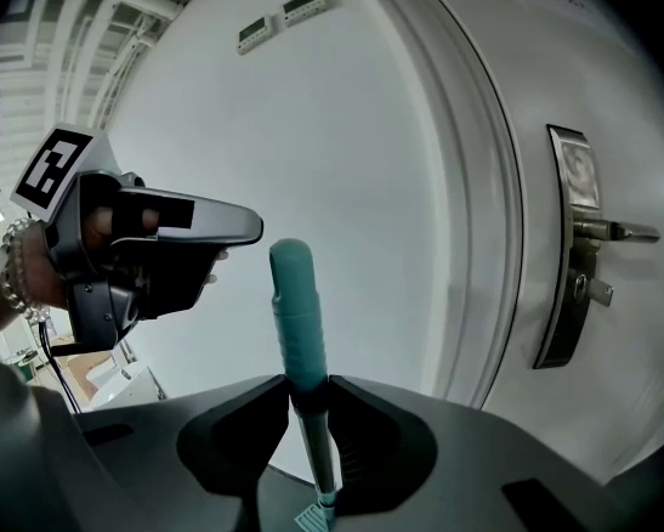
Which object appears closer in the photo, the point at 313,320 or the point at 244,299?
the point at 313,320

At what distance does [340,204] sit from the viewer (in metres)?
0.24

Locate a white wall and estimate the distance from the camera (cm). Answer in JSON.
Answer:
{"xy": [410, 135], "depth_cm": 19.4}

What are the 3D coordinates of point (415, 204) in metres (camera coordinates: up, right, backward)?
(0.074, 0.102, -0.211)

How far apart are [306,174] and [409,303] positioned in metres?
0.23

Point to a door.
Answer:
[617, 98]

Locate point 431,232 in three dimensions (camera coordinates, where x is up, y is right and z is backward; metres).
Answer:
(0.041, 0.121, -0.211)

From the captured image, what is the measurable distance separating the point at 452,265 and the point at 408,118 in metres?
0.18

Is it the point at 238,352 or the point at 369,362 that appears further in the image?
the point at 238,352

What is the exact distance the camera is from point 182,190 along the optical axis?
0.34m

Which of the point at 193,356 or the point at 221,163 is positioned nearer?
the point at 221,163

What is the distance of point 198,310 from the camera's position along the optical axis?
40.9 cm

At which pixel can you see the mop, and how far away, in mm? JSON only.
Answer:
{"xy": [296, 306], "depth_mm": 85}

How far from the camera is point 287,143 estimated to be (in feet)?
0.80

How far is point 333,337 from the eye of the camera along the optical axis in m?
0.29

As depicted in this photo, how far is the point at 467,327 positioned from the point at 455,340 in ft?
0.08

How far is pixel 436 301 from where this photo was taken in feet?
0.72

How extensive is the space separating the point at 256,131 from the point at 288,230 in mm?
179

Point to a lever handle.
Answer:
(607, 228)

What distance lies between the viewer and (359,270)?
0.25 m

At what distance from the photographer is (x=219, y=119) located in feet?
0.89
